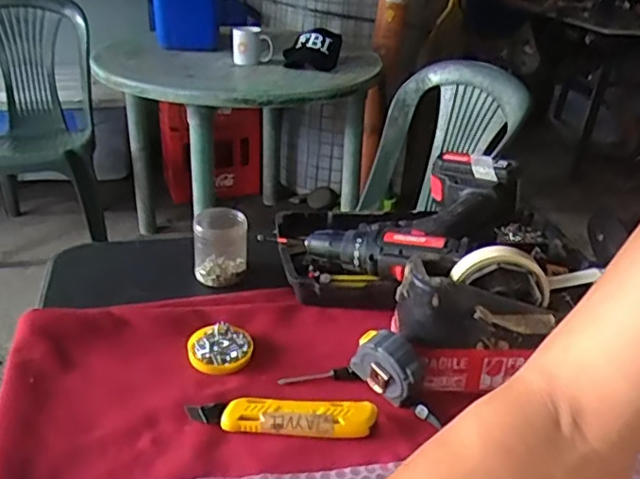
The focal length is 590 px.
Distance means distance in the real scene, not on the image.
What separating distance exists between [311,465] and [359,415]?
0.203ft

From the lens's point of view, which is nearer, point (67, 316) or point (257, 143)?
point (67, 316)

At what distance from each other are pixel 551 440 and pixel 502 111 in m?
1.160

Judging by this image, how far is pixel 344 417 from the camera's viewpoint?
49.9 cm

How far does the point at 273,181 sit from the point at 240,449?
7.401 feet

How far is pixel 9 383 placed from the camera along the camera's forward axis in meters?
0.508

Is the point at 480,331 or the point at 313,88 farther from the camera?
the point at 313,88

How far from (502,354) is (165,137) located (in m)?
2.012

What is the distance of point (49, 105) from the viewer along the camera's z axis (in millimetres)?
2563

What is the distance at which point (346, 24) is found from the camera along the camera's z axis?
2.212 metres

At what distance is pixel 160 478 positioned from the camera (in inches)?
17.31

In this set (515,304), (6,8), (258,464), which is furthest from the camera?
(6,8)

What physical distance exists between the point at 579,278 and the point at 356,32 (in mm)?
1887

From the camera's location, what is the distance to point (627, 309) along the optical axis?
0.262 m

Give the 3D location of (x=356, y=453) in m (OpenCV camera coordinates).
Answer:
(0.030, 0.174, 0.482)

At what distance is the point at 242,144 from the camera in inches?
98.92

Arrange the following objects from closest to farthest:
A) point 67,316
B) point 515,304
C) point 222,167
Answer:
point 515,304 < point 67,316 < point 222,167

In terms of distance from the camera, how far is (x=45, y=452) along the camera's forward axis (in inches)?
17.82

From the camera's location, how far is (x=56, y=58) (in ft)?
7.824

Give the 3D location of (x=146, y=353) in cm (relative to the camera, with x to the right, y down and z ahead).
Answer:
(-16.3, 10.7, 55.8)

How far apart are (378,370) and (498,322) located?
0.380 ft

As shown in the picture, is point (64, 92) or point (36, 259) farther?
point (64, 92)

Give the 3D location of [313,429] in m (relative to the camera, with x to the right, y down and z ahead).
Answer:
(-0.005, 0.158, 0.492)
